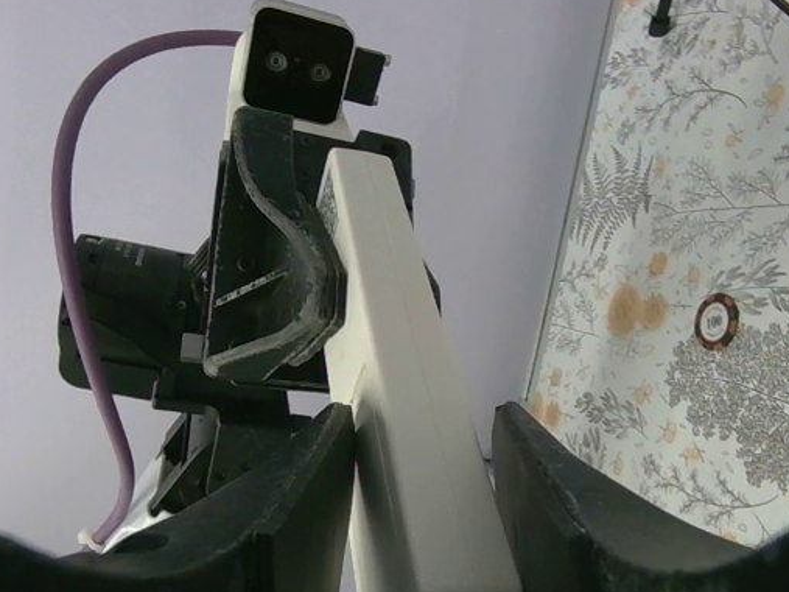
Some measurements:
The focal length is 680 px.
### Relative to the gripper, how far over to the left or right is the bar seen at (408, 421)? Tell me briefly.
My estimate is 0.3 cm to the left.

